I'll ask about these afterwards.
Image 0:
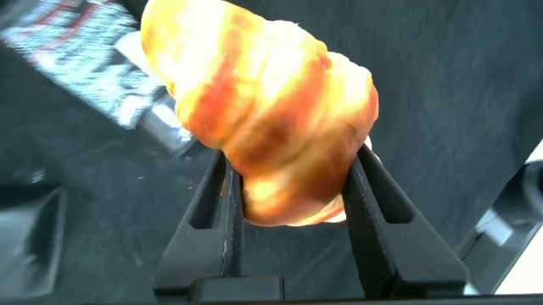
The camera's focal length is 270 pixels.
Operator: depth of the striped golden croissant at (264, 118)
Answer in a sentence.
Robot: The striped golden croissant at (264, 118) appears at a camera distance of 0.081 meters.
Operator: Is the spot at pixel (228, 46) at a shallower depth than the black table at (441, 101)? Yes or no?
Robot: yes
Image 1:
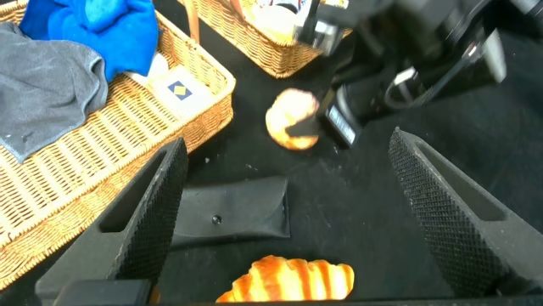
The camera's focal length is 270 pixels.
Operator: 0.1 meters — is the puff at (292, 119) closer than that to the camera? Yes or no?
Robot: no
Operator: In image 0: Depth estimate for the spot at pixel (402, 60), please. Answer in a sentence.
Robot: By my estimate, the spot at pixel (402, 60) is 0.283 meters from the camera.
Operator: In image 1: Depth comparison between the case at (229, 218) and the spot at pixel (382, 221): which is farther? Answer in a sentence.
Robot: Of the two, the case at (229, 218) and the spot at pixel (382, 221), the farther is the spot at pixel (382, 221).
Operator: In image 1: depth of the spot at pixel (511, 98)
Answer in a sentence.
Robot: The distance from the camera to the spot at pixel (511, 98) is 0.484 meters.
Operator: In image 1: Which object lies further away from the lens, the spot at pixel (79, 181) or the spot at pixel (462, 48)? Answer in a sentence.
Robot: As for the spot at pixel (79, 181) and the spot at pixel (462, 48), the farther away is the spot at pixel (79, 181).
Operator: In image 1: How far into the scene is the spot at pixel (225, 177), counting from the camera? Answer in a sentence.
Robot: The spot at pixel (225, 177) is at a depth of 0.351 meters.
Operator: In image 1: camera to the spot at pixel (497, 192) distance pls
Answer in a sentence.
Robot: The camera's distance to the spot at pixel (497, 192) comes out to 0.385 meters.
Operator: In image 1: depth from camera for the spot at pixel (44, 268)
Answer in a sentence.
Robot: Looking through the camera, the spot at pixel (44, 268) is about 0.279 meters away.
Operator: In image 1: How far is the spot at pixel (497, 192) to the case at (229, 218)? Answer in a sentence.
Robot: The distance separating the spot at pixel (497, 192) and the case at (229, 218) is roughly 0.379 meters.
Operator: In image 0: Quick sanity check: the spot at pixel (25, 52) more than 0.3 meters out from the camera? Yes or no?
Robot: no
